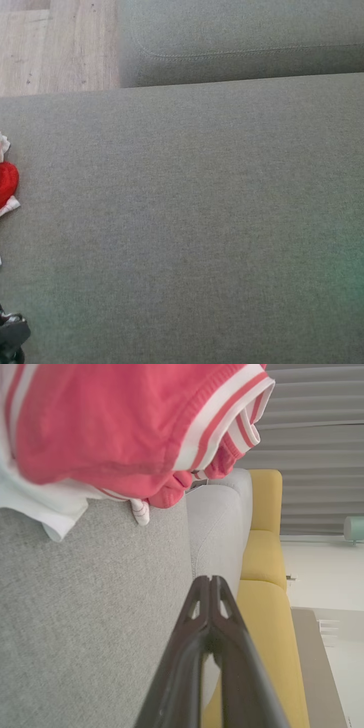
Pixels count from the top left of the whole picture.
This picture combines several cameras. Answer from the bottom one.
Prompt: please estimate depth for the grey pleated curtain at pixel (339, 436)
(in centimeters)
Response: ~312.2 cm.

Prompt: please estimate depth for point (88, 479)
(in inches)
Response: ~4.6 in.

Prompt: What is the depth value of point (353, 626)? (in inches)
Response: ~73.5 in.

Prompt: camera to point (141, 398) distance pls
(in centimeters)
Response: ~10.5 cm.

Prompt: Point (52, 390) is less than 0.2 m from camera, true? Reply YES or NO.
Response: YES.

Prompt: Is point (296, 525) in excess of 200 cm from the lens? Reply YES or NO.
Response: YES.

